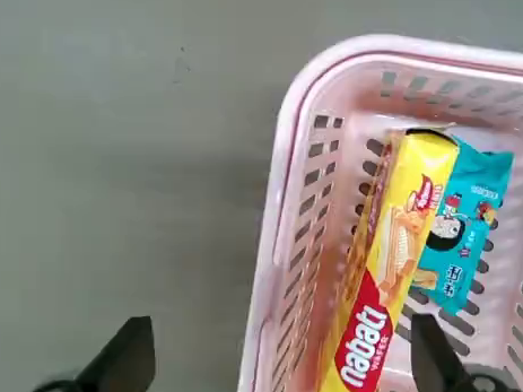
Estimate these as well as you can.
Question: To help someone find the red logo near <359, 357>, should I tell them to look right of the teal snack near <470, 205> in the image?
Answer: No

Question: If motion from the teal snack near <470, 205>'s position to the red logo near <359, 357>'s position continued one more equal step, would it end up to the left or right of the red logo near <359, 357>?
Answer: Left

